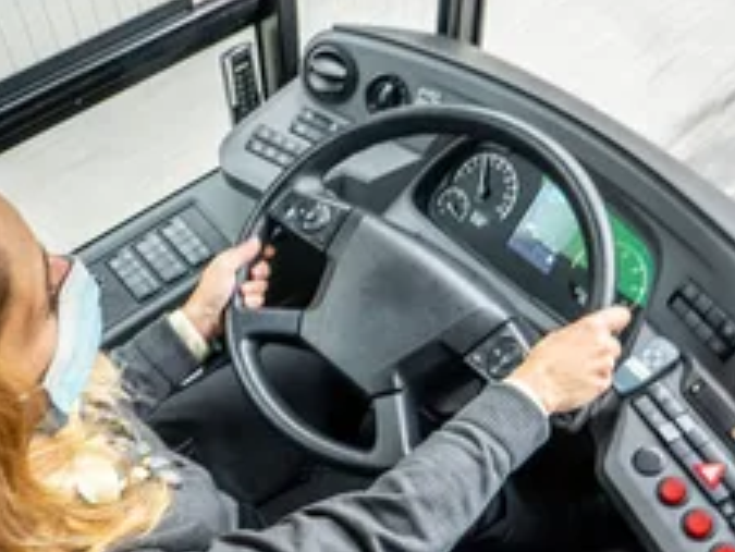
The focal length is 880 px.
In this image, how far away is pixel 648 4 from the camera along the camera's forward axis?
7.76 ft

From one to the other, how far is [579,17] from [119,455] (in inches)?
72.5

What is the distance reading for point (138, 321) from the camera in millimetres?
1651

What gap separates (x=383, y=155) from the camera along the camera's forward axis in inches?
57.6

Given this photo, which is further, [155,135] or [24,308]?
[155,135]

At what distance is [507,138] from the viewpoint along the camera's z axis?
1190mm

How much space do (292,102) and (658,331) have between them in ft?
2.82

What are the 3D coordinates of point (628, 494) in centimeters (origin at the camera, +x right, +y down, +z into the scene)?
(35, 30, 116)

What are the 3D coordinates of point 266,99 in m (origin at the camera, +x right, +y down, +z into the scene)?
(-0.22, -0.37, 1.94)

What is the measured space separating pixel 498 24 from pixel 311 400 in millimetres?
1349

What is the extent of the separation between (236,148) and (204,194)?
157 mm

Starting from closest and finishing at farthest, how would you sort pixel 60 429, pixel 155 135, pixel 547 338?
pixel 60 429, pixel 547 338, pixel 155 135

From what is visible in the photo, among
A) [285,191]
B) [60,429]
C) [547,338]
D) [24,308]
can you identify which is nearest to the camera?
[24,308]

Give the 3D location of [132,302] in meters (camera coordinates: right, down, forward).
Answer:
(-0.45, 0.06, 1.67)

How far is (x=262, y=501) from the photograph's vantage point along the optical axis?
4.80 ft

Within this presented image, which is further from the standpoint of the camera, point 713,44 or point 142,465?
point 713,44

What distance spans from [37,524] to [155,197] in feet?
4.47

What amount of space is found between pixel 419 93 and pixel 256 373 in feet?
1.94

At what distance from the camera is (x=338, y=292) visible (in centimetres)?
130

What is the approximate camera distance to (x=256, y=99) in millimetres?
1952

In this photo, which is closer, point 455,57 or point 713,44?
point 455,57

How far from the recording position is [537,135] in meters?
1.16

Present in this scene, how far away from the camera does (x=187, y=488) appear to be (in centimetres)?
108
